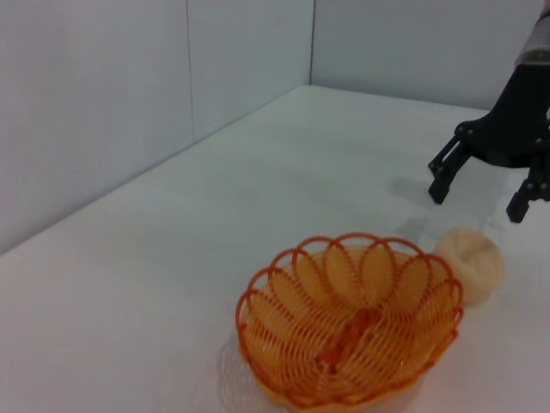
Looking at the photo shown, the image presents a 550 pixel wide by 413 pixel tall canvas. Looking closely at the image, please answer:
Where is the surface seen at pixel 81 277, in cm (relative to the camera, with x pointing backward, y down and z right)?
(-44.8, 5.8, -16.0)

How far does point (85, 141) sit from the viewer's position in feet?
1.759

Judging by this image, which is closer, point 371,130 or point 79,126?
point 79,126

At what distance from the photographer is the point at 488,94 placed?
2.912 feet

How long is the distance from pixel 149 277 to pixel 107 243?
71 millimetres

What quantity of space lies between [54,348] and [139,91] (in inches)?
12.44

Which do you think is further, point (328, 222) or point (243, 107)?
point (243, 107)

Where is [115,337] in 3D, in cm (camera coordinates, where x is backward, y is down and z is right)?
(-38.4, 9.4, -11.2)

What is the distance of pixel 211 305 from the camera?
41.8cm

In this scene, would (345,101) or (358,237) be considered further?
(345,101)

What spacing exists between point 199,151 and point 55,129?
229mm

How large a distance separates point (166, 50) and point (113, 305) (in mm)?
326

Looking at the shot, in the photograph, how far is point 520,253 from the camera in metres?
0.504

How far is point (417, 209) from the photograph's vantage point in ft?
1.888

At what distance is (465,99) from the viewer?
90.8cm

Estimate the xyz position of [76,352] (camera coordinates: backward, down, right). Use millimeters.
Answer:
(-371, 101, -135)

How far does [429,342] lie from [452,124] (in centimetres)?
56.4

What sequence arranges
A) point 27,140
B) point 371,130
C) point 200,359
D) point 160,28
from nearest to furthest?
1. point 200,359
2. point 27,140
3. point 160,28
4. point 371,130

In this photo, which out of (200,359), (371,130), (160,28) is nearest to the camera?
(200,359)

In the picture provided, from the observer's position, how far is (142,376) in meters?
0.352

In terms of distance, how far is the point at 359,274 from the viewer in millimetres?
414

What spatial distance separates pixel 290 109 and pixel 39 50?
0.479 meters

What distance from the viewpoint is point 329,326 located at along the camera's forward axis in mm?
383
